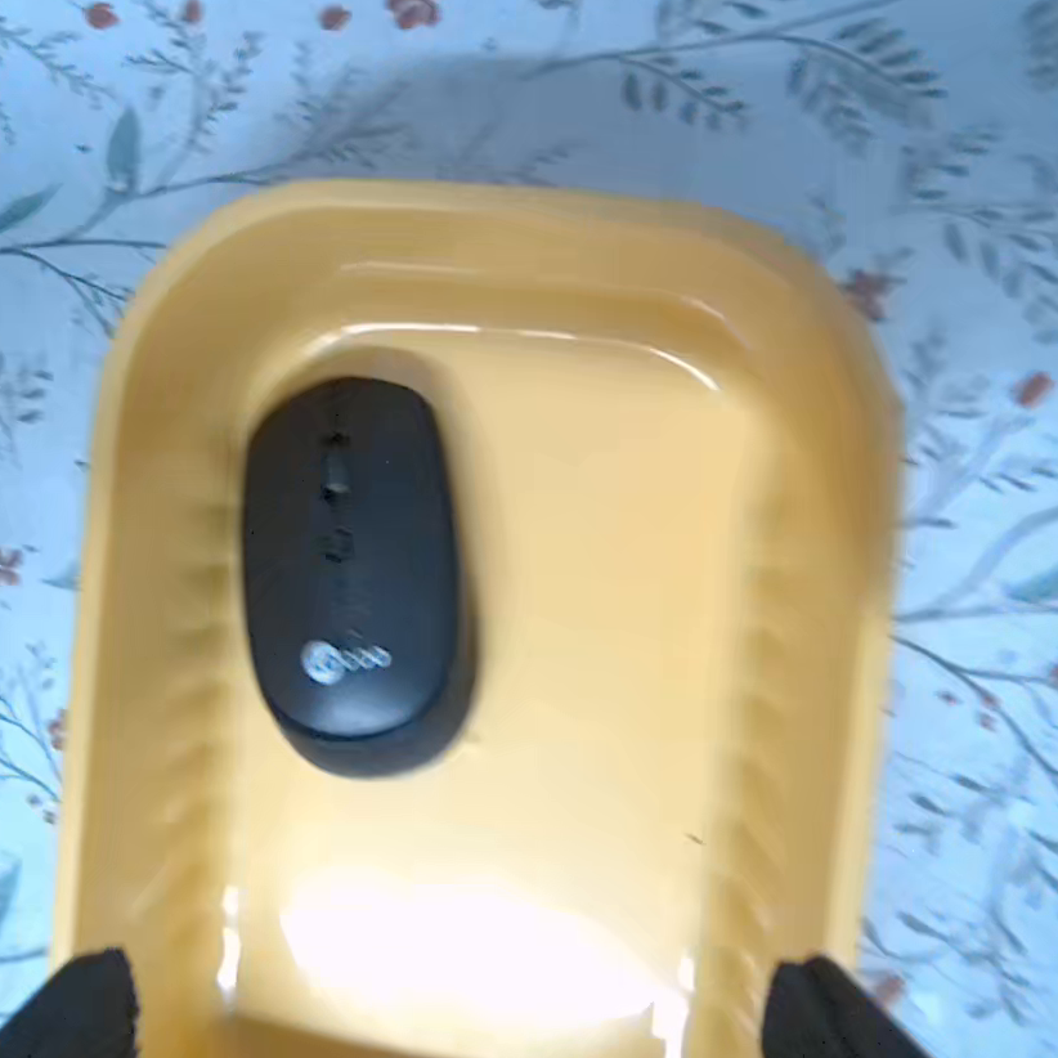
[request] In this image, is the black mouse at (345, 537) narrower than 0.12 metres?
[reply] Yes
